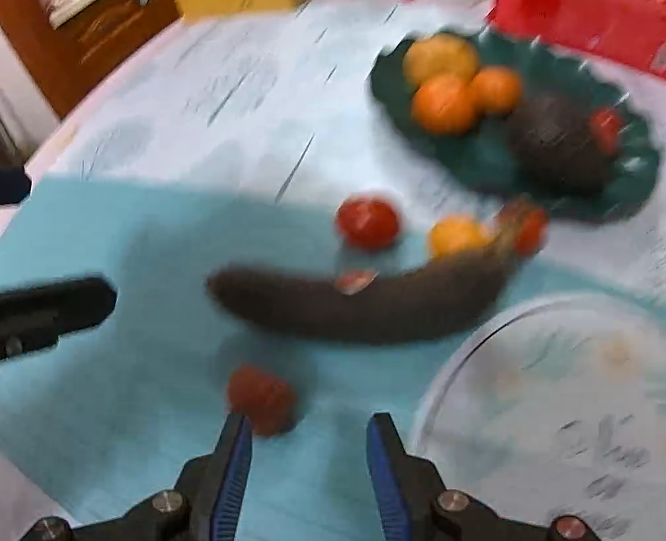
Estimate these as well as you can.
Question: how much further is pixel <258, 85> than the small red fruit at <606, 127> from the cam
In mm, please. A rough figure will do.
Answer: Close to 109 millimeters.

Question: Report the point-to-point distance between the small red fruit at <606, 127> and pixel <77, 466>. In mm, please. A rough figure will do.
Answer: Roughly 413 millimeters in a straight line.

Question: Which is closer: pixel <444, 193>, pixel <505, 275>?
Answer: Pixel <505, 275> is nearer.

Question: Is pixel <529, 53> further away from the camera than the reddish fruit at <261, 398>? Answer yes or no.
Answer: yes

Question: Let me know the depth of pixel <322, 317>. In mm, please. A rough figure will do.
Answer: Pixel <322, 317> sits about 178 millimeters away.

